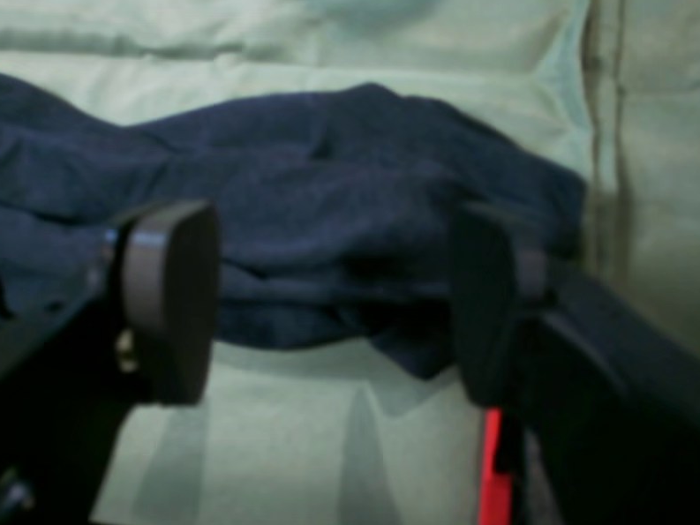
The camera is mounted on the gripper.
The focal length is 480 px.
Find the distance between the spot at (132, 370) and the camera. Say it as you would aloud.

Eight centimetres

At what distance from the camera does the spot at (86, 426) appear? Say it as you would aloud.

Seven centimetres

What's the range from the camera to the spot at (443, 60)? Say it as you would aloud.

Twenty-one centimetres

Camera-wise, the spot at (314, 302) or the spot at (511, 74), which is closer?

The spot at (314, 302)

